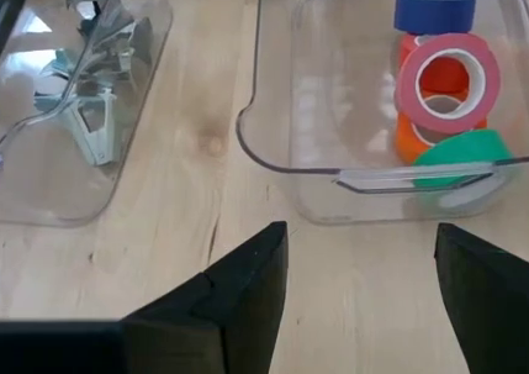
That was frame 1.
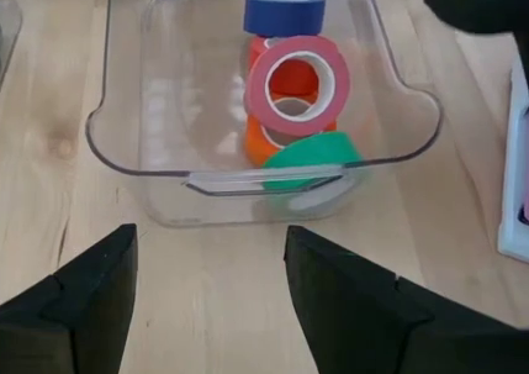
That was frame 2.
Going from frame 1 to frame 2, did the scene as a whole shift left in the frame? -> yes
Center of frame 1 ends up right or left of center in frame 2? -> left
